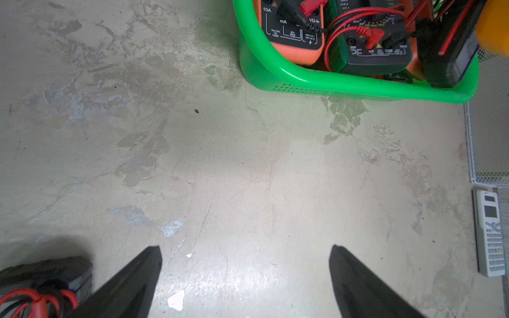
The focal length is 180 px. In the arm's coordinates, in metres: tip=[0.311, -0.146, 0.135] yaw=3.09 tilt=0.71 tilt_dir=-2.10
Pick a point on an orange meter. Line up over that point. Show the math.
Orange meter: at (299, 45)
Where the gripper would land: (210, 218)
Error right in the image ≈ 0.066 m
Error up in the image ≈ 0.159 m
Image right, in the arm's axes = (cos(yaw), sin(yaw)) = (cos(3.09), sin(3.09)) = (-0.999, 0.052)
Image up, in the arm's axes = (-sin(yaw), cos(yaw)) = (-0.052, -0.999)
Move = error right * image right + error up * image up = 0.066 * (-0.999, 0.052) + 0.159 * (-0.052, -0.999) = (-0.074, -0.155) m
New position = tip + move = (0.311, -0.146) + (-0.074, -0.155) = (0.237, -0.301) m
Distance to move = sqrt((-0.074)^2 + (-0.155)^2) = 0.172 m
Lined up before moving (within 0.02 m)? 0.172 >= 0.02, so no
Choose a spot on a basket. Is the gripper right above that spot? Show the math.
Basket: at (336, 84)
Where the gripper would land: (210, 218)
Error right in the image ≈ 0.093 m
Error up in the image ≈ 0.120 m
Image right, in the arm's axes = (cos(yaw), sin(yaw)) = (cos(3.09), sin(3.09)) = (-0.999, 0.052)
Image up, in the arm's axes = (-sin(yaw), cos(yaw)) = (-0.052, -0.999)
Move = error right * image right + error up * image up = 0.093 * (-0.999, 0.052) + 0.120 * (-0.052, -0.999) = (-0.099, -0.115) m
New position = tip + move = (0.311, -0.146) + (-0.099, -0.115) = (0.212, -0.261) m
Distance to move = sqrt((-0.099)^2 + (-0.115)^2) = 0.152 m
Lined up (within 0.02 m)? 0.152 >= 0.02, so no
